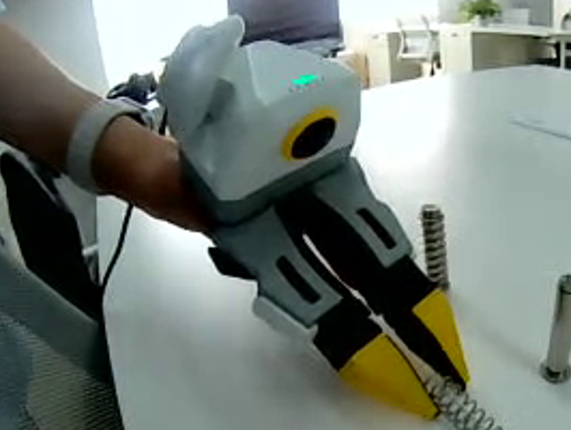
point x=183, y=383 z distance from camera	26.3 cm
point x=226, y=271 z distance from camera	21.4 cm
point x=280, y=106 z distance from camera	17.0 cm
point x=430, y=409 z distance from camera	18.8 cm
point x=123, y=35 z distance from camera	410.4 cm
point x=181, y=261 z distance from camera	42.0 cm
